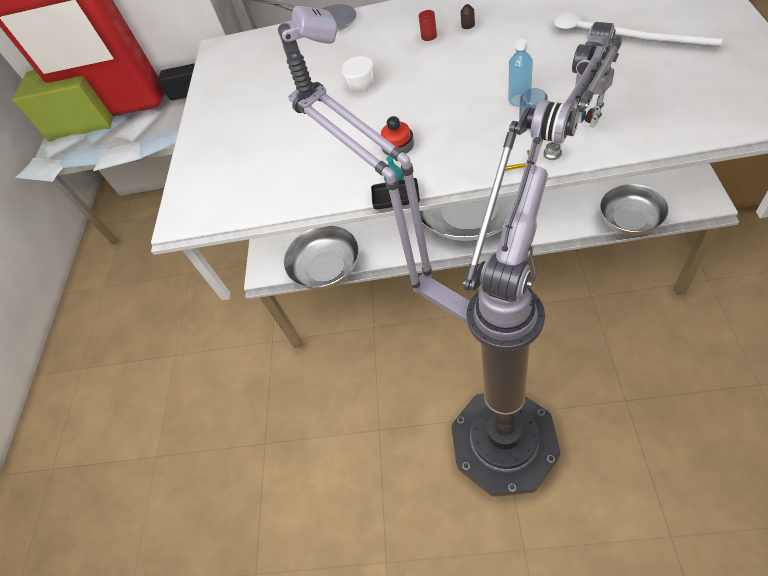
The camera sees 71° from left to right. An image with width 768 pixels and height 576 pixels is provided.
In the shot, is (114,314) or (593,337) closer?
(593,337)

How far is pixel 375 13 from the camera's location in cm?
204.7

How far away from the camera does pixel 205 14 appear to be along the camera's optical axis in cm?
226.1

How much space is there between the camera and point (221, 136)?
1793 millimetres

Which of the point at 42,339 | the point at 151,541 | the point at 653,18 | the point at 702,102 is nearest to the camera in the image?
the point at 702,102

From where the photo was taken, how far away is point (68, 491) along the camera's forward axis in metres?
2.124

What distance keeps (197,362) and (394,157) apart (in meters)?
1.681

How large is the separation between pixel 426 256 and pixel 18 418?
2.127m

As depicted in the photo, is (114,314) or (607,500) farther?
(114,314)

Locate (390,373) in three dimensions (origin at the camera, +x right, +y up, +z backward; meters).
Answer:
(0.026, -0.342, -2.158)

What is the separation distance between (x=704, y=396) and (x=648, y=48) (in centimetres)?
118.1

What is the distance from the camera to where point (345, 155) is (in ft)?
5.348

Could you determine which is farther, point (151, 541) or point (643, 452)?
point (151, 541)

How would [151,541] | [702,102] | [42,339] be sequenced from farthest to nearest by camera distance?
[42,339], [151,541], [702,102]

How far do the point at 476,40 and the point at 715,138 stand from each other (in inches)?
32.69

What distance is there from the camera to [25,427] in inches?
91.60

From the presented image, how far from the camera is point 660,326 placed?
2.063m

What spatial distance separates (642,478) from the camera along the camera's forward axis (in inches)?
70.11

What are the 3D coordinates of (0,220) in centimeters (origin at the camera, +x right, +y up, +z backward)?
(-171.8, 30.2, -241.8)

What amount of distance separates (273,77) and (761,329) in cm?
200.2

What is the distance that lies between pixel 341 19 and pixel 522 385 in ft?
4.940

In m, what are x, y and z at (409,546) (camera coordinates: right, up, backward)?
(0.085, -0.859, -1.793)

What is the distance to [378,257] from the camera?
1.859m
